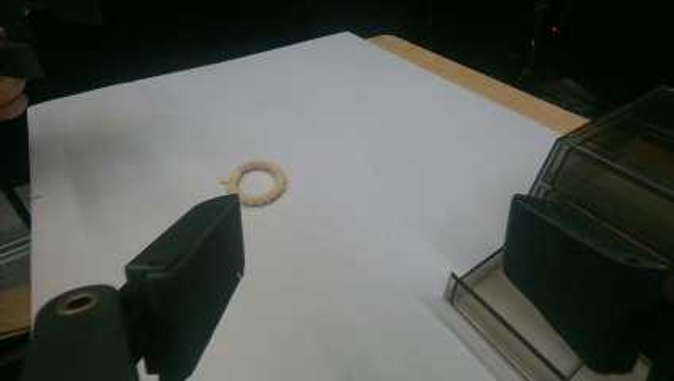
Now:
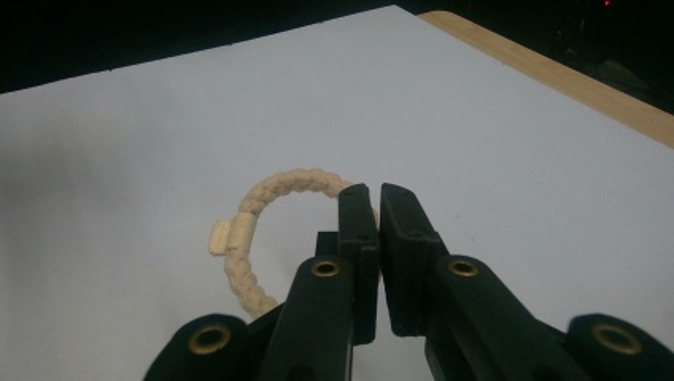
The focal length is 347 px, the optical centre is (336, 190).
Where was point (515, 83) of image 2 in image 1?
[427, 81]
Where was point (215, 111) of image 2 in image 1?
[209, 105]
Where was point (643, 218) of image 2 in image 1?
[489, 154]
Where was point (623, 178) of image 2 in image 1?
[484, 133]
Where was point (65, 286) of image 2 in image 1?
[116, 199]
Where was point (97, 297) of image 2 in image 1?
[137, 204]
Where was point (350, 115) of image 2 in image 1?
[305, 104]
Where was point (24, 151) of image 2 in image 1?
[78, 132]
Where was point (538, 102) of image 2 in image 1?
[440, 92]
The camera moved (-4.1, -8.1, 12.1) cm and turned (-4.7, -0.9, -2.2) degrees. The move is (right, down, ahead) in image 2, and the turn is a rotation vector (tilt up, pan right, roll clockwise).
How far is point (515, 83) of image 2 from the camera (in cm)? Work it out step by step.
Match in image 1: (427, 81)
Lens distortion: small
Corrected for the turn = (427, 81) rotated by (4.7, 0.9, 2.2) degrees = (440, 52)
Parallax in x = 440 − 515 = -75 px
Pixels from centre = 440 − 336 = 104 px
Depth = (focal length × move right − pixels from centre × move ahead) / parallax = (347 × (-4.1) − 104 × 12.1) / (-75) = (-1422.7 − 1258.4) / (-75) = -2681.1 / (-75) = 35.7 cm
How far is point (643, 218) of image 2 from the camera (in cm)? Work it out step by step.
Match in image 1: (489, 154)
Lens distortion: small
Corrected for the turn = (489, 154) rotated by (4.7, 0.9, 2.2) degrees = (499, 131)
Parallax in x = 499 − 643 = -144 px
Pixels from centre = 499 − 336 = 163 px
Depth = (focal length × move right − pixels from centre × move ahead) / parallax = (347 × (-4.1) − 163 × 12.1) / (-144) = (-1422.7 − 1972.3) / (-144) = -3395 / (-144) = 23.6 cm
